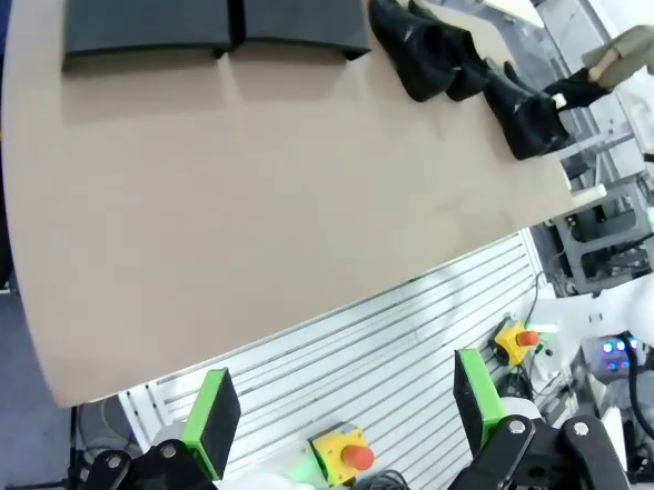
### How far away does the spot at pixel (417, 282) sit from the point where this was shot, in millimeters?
~790 mm

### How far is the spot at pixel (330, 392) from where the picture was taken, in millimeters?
~644 mm

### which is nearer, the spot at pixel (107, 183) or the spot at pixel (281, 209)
The spot at pixel (107, 183)

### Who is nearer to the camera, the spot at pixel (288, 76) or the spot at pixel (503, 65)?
The spot at pixel (288, 76)

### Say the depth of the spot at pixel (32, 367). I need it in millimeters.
~979 mm

